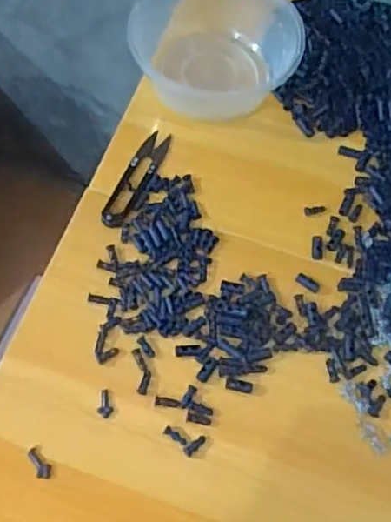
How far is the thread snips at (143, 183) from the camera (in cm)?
51.1
